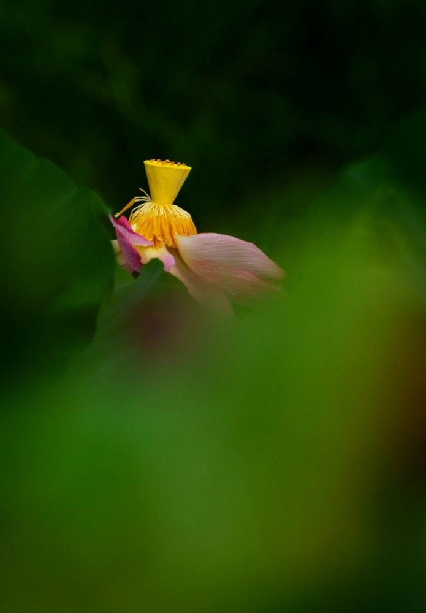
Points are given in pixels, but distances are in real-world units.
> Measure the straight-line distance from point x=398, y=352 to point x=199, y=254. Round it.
43 centimeters.
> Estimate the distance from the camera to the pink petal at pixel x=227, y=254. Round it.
86 centimeters.
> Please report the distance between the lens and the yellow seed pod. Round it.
95 centimeters.
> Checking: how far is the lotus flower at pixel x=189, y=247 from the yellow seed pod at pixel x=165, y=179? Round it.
8 centimeters.
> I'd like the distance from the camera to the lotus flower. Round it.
89 centimeters.
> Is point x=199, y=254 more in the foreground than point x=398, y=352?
Nope.
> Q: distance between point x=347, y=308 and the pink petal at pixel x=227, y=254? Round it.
40 centimeters.
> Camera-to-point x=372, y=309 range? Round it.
46 centimeters.
